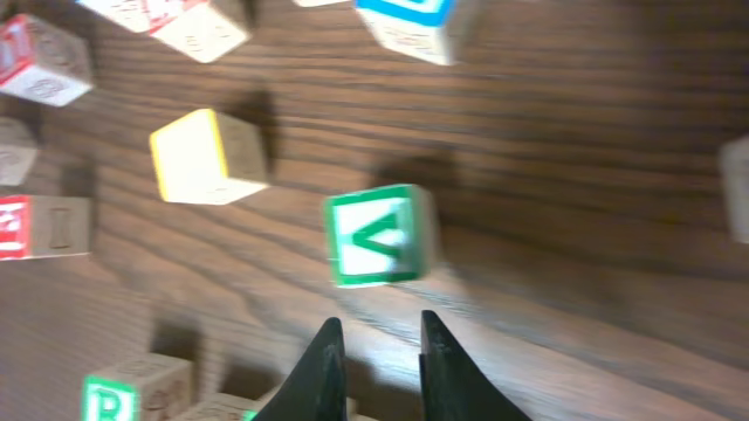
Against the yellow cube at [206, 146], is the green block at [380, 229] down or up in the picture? Down
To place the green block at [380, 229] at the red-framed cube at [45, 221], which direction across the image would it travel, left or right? Left
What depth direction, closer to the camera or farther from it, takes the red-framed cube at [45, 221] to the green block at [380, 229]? Closer
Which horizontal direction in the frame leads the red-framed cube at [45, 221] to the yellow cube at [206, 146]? Right
